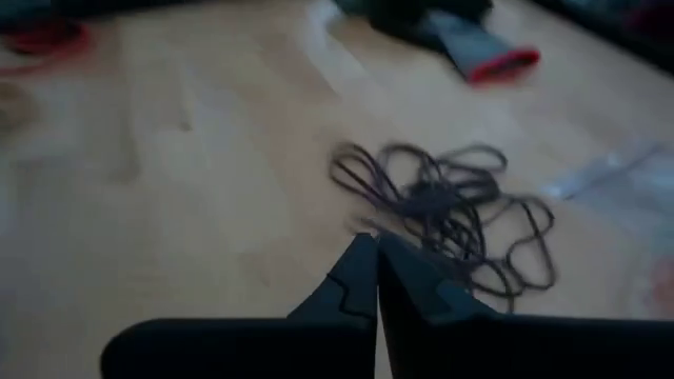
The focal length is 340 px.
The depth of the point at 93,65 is 33.5 cm.
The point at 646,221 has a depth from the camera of 23.5 cm.
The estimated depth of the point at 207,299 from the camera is 19.1 cm.
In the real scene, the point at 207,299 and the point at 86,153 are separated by 16.4 cm, point to point.
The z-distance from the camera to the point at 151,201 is 23.2 cm.
